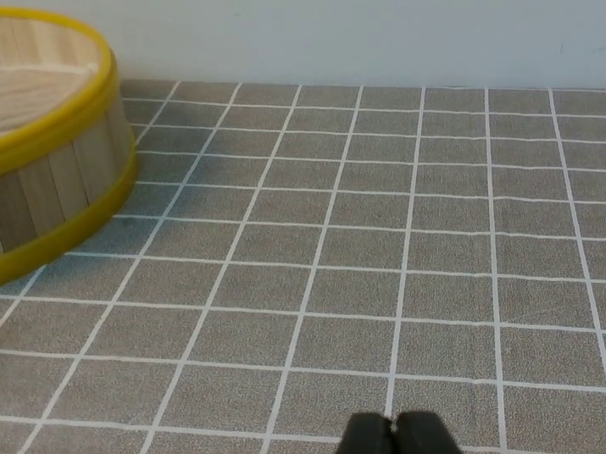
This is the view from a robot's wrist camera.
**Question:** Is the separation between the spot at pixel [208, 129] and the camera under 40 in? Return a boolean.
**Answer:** True

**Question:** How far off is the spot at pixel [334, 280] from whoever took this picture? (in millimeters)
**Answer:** 395 mm

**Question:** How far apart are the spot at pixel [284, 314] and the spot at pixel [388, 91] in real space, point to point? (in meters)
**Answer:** 0.270 m

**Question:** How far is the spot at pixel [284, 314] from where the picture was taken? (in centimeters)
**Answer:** 37.5 cm

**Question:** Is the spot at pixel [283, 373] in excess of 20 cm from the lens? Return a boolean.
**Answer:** True

